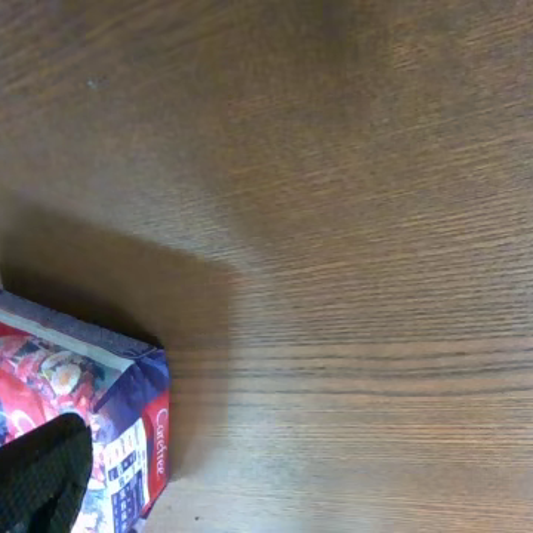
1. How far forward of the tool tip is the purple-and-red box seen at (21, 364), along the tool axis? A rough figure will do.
Looks like 0.11 meters.
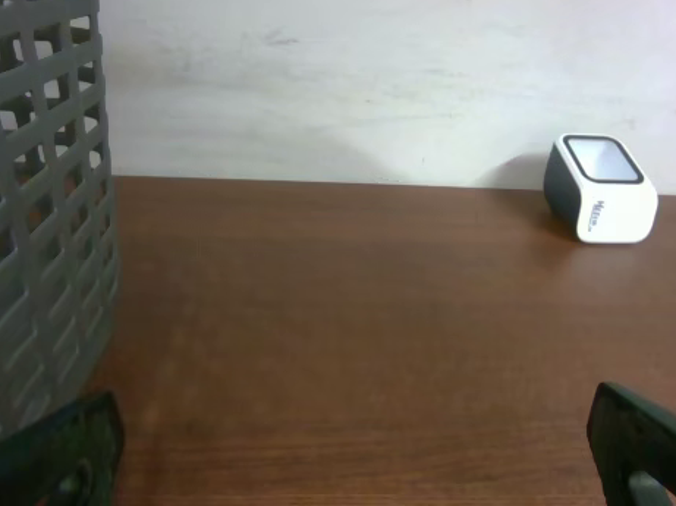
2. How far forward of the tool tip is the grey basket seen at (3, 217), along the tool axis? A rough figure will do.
Looks like 0.10 meters.
